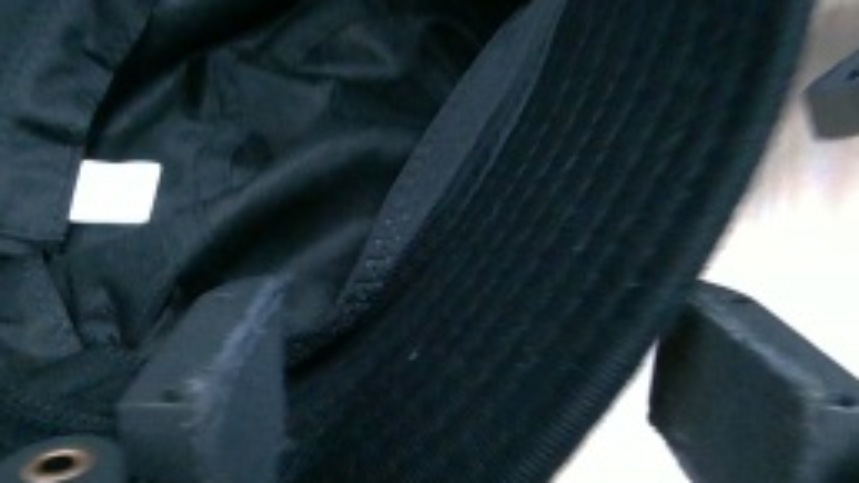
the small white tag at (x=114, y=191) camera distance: 252mm
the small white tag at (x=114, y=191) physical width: 29mm
